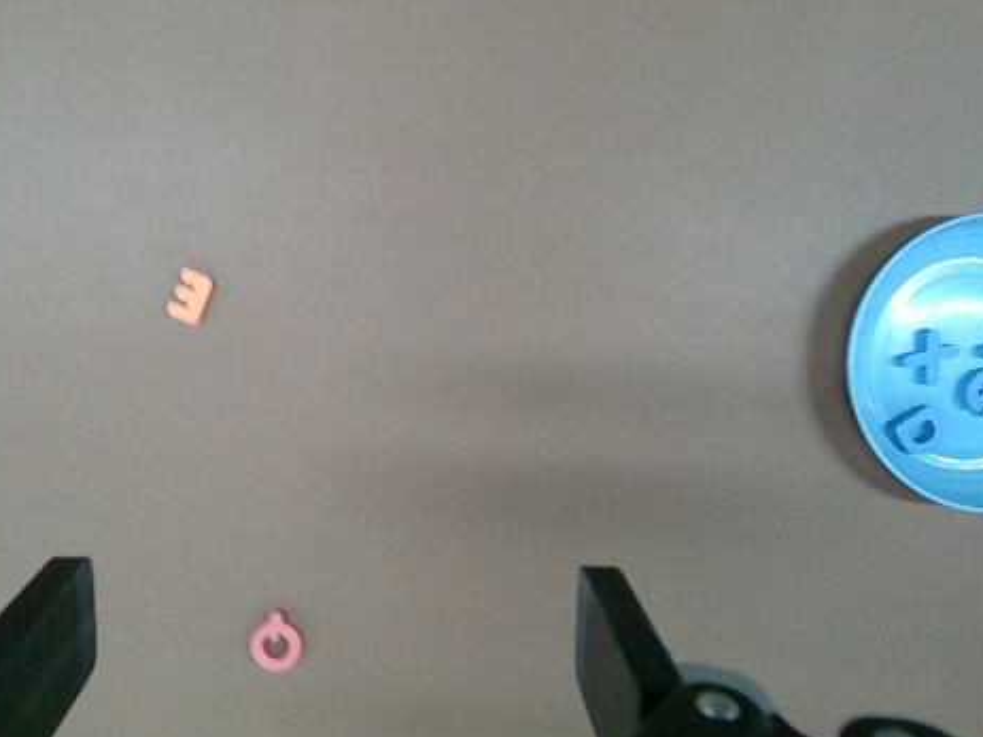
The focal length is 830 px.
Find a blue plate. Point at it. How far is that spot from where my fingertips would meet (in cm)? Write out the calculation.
Where the fingertips would meet: pixel (337, 605), depth: about 16.4 cm
Blue plate: pixel (956, 336), depth: about 55.2 cm
Ahead = object depth - fingertip depth = 55.2 - 16.4 = 38.8 cm
Right of the fingertips: about 39.5 cm
Down from the fingertips: about -3.3 cm
Straight-line distance = sqrt(ahead^2 + right^2 + down^2) = sqrt(38.8^2 + 39.5^2 + (-3.3)^2) = 55.5 cm
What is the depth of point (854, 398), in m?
0.53
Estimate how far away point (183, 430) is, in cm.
54.3
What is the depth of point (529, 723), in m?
0.56
